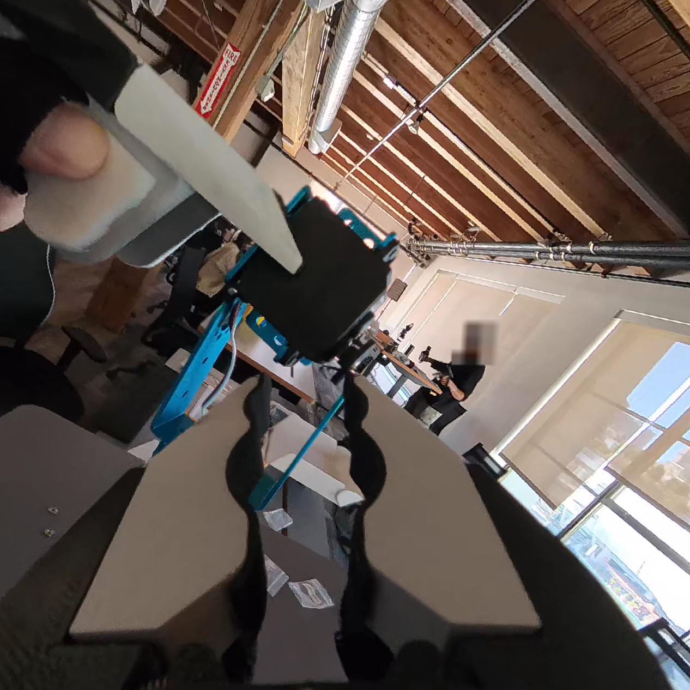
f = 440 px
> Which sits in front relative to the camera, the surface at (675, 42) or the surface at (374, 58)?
the surface at (675, 42)
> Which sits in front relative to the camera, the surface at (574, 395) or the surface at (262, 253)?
the surface at (262, 253)
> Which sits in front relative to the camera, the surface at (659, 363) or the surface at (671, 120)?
the surface at (671, 120)
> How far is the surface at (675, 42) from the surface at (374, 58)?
2.69 m
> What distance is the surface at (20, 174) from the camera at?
0.13 m
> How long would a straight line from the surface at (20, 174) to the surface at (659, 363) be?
5.13 m
